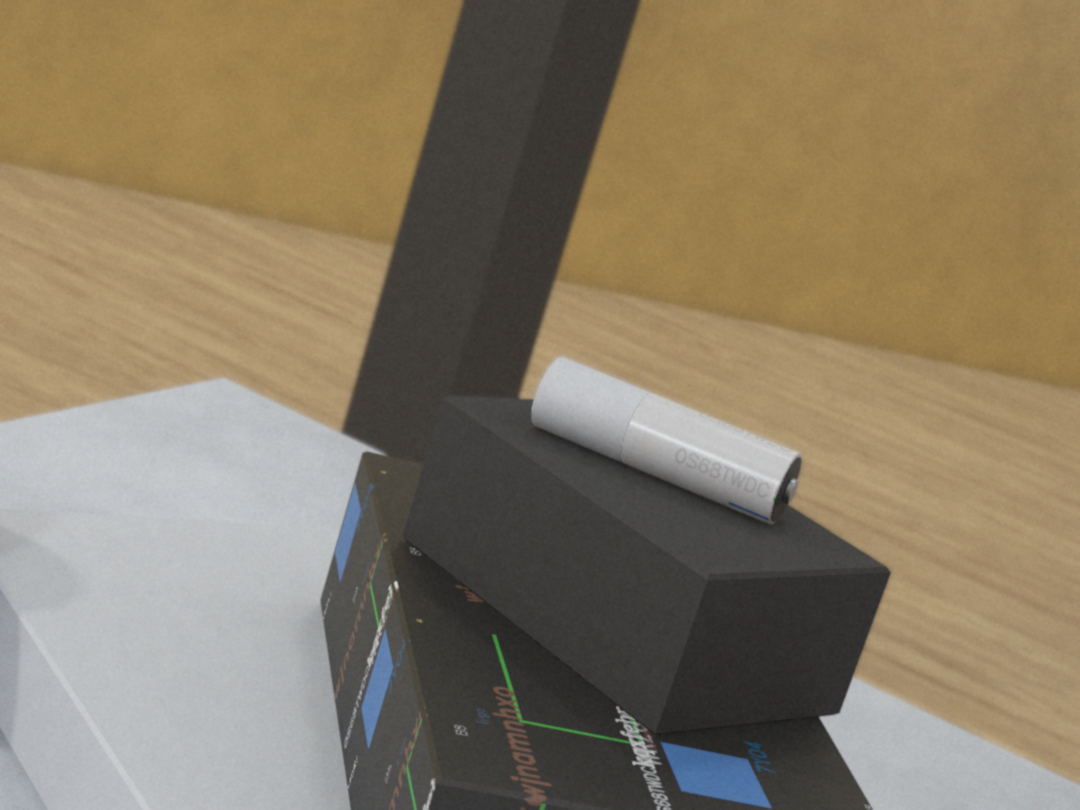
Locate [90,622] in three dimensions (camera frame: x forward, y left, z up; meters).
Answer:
(0.443, 0.091, -0.044)

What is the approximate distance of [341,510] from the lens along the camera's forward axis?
0.612m

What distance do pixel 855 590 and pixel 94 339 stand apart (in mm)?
2377

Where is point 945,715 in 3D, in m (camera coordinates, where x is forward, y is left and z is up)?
(2.343, -0.433, -0.332)

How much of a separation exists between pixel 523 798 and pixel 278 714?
98mm

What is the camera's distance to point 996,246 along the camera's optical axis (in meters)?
3.907

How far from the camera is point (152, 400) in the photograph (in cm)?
65.2

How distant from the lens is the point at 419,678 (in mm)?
373

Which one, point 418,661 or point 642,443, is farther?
point 642,443

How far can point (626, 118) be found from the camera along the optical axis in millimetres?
3618

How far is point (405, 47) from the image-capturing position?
346.8 centimetres

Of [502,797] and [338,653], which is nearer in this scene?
[502,797]

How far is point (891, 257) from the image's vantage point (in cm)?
385.5

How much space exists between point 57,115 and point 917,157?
4.793 feet

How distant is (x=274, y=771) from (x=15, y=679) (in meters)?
0.064

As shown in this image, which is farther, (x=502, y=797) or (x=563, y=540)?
(x=563, y=540)

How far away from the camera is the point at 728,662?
0.383m

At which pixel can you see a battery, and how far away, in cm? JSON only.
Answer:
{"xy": [667, 440], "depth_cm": 40.4}
